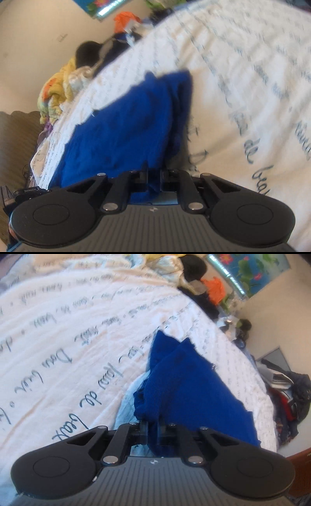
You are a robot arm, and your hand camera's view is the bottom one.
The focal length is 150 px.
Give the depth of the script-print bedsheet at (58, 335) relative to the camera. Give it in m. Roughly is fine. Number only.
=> 0.15
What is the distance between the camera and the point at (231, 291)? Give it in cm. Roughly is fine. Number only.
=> 185
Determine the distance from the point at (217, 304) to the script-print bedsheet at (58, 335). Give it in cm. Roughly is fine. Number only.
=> 156
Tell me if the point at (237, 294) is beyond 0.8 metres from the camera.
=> Yep.
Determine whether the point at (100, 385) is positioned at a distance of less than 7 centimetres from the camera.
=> Nope.
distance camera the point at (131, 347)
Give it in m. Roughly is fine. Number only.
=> 0.23
